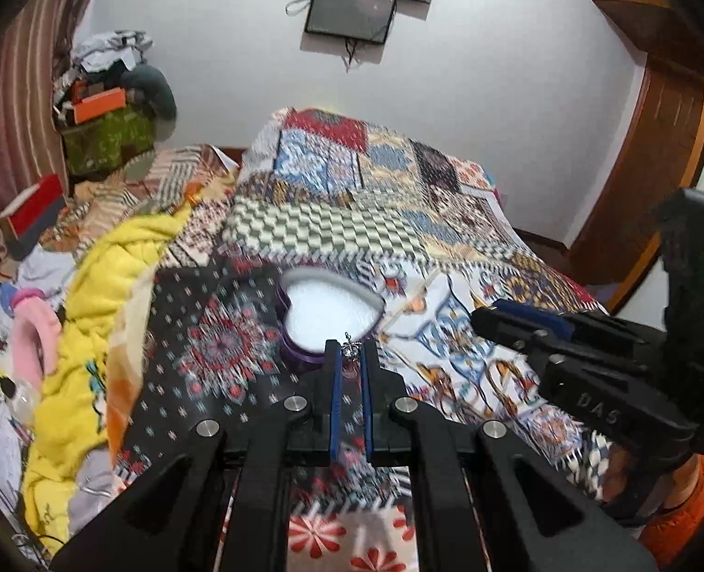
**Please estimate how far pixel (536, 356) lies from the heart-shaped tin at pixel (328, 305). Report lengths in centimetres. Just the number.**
18.6

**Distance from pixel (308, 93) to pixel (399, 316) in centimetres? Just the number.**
140.8

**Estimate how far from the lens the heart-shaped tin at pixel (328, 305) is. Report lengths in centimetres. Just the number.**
25.9

